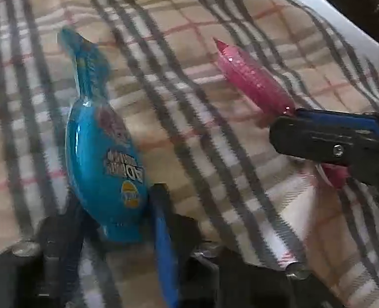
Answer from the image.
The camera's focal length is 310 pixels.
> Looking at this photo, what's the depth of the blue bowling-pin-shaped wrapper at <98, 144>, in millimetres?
102 millimetres
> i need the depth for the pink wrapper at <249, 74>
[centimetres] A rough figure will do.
14 centimetres
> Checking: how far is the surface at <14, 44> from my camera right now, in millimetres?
157 millimetres
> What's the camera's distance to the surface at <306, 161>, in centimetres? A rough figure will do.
15 centimetres
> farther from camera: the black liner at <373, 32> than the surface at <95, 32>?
Yes
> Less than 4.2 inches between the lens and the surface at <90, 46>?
No
